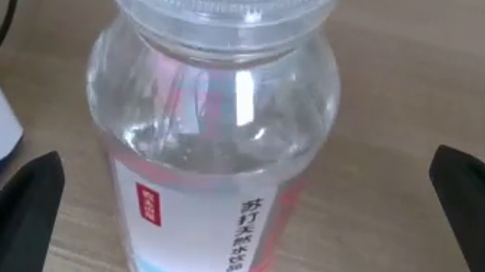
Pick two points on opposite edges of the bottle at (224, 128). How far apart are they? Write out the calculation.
True span ≈ 4.8 cm
Edges: (93, 118), (327, 136)
Apparent span = √((327 - 93)² + (136 - 118)²) = 235 px
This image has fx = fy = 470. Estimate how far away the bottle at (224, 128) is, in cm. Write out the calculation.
Distance = focal length × true span / apparent span = 470 × 4.8 / 235 = 9.6 cm
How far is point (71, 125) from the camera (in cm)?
28.0
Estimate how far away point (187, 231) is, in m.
0.11
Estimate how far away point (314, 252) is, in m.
0.25
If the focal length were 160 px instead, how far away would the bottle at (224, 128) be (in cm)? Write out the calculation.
Distance = focal length × true span / apparent span = 160 × 4.8 / 235 = 3.3 cm
